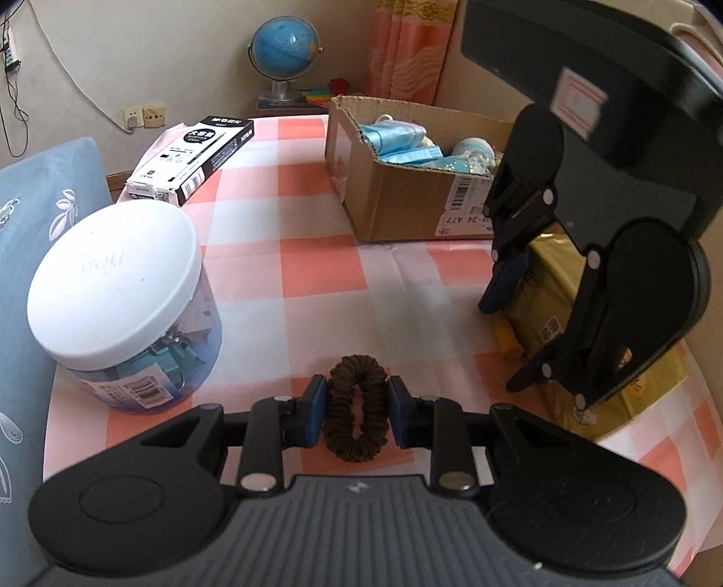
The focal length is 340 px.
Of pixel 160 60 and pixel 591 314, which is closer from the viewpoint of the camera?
pixel 591 314

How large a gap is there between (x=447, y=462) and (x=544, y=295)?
148 mm

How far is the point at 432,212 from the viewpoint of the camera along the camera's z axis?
232 mm

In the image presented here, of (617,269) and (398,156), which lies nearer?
(617,269)

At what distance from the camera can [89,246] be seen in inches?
4.97

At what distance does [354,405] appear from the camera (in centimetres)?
15.5

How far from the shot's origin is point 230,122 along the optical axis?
32.1 centimetres

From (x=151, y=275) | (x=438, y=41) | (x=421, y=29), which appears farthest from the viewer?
(x=438, y=41)

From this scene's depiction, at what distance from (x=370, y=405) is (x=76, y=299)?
13.9cm

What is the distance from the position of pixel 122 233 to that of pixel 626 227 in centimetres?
21.7

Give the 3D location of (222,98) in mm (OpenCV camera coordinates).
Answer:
(-473, -713, 953)

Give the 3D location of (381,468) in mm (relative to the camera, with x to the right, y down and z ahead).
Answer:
(11, 81, 149)

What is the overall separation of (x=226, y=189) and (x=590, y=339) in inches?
11.49

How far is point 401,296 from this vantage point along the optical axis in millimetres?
221

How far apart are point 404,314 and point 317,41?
956 mm

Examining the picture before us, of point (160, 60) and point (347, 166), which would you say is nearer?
point (347, 166)

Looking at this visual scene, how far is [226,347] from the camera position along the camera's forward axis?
0.182m

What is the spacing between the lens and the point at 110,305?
110mm

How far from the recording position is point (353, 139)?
22.3cm

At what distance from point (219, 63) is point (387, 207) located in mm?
1079

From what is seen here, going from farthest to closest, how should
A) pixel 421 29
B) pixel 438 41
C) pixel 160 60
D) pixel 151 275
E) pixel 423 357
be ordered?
1. pixel 160 60
2. pixel 438 41
3. pixel 421 29
4. pixel 423 357
5. pixel 151 275

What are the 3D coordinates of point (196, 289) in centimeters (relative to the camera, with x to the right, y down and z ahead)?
(-7.0, -0.5, 13.4)

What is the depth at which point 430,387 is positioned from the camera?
0.182 m
